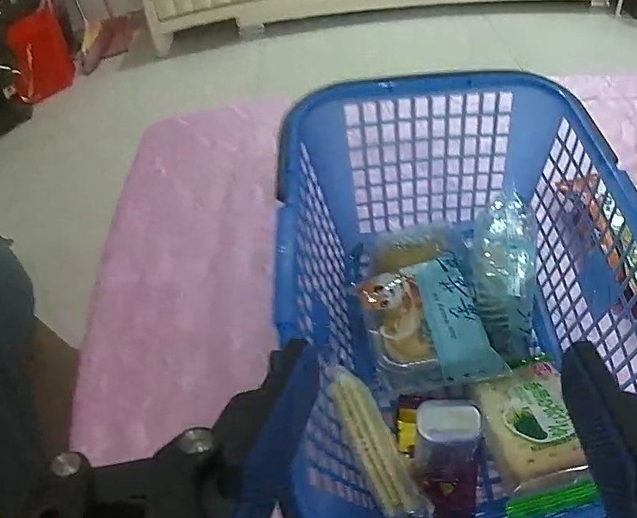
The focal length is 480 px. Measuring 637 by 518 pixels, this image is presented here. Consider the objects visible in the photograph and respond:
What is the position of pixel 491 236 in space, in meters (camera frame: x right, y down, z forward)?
(0.100, -0.013, 0.262)

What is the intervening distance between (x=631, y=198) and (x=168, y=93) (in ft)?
4.641

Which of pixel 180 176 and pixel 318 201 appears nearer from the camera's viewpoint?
pixel 318 201

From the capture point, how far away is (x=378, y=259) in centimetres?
31.4

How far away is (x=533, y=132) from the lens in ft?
0.880

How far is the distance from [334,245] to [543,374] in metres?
0.152

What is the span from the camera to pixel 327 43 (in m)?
1.396

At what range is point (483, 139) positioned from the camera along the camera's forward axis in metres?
0.285

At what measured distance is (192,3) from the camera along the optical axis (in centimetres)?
138.6

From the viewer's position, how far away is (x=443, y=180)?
0.308m

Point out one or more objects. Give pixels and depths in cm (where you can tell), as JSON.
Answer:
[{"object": "green-labelled pack", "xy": [535, 420], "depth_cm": 21.6}, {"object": "blue basket", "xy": [306, 245]}, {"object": "doublemint gum canister", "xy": [447, 451], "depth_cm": 19.5}, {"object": "wafer pack", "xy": [370, 451], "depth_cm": 21.7}, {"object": "light-blue bar", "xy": [453, 323], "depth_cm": 26.6}]

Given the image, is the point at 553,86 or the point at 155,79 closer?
the point at 553,86

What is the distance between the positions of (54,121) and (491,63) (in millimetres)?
1439

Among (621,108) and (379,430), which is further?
(621,108)

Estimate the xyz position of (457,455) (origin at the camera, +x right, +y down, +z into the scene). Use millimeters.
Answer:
(60, 93, 201)

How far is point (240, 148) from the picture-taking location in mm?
445

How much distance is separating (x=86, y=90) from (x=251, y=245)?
148.5 centimetres

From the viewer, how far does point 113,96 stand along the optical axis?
1.422m
